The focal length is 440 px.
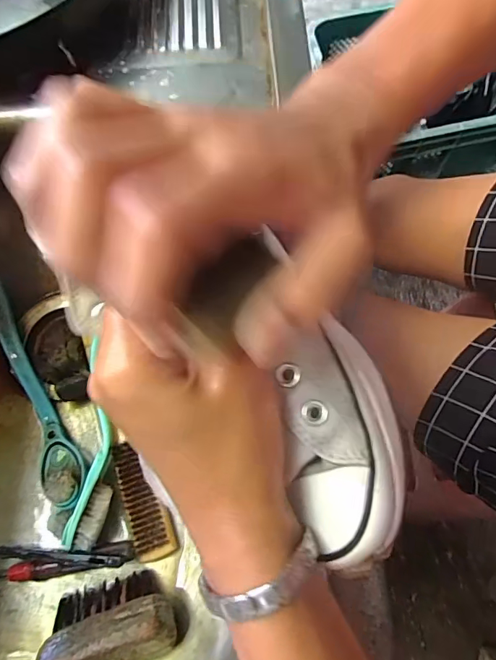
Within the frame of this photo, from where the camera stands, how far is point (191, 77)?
0.374m

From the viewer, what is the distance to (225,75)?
0.373 metres

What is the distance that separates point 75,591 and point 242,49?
0.471 meters

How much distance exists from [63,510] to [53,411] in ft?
0.296

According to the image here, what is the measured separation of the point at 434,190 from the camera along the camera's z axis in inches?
20.48

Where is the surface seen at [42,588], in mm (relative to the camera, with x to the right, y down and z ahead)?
(-167, 210, 346)

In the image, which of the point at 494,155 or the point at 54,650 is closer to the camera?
the point at 54,650

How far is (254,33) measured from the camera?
393mm

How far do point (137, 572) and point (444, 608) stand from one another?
709mm

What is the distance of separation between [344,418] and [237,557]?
0.074 meters

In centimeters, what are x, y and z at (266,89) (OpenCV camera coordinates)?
(1.5, -19.9, 36.8)

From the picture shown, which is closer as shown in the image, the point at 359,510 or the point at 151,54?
the point at 359,510

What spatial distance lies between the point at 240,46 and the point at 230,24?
0.027m

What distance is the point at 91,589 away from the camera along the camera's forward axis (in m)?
0.339

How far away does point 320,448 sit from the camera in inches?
7.73

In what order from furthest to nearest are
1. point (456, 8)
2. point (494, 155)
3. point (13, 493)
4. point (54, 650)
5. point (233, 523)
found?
1. point (494, 155)
2. point (13, 493)
3. point (54, 650)
4. point (456, 8)
5. point (233, 523)

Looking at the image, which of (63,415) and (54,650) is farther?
(63,415)

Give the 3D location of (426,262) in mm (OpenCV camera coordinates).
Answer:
(207, -78, 516)

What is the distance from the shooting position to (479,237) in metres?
0.466

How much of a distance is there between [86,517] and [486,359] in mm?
367

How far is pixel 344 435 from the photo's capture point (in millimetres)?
195

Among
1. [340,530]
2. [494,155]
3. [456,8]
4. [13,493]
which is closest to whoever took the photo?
[340,530]

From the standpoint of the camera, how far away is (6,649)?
0.324 metres
